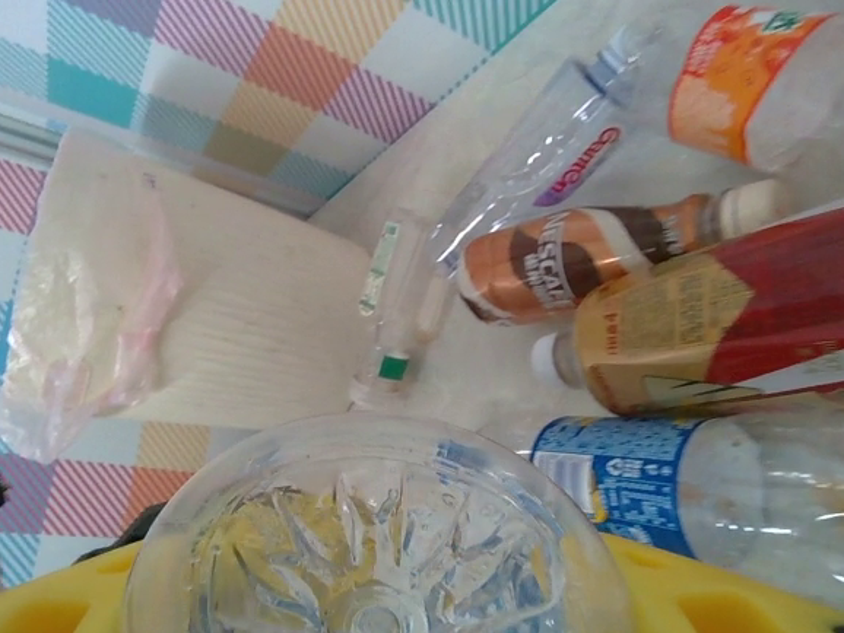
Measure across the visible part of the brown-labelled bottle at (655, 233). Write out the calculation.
Real span ≈ 16.5 cm
Opposite edges: (460, 293), (786, 193)
Span in pixels = √((786 − 460)² + (293 − 193)²) = 341 px
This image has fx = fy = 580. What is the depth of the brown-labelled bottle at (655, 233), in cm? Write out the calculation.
Depth = focal length × real span / span in pixels = 580 × 16.5 / 341 = 28.1 cm
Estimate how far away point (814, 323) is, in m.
0.176
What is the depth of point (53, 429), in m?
0.454
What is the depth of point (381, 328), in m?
0.459
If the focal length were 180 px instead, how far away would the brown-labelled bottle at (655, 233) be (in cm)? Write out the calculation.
Depth = focal length × real span / span in pixels = 180 × 16.5 / 341 = 8.7 cm
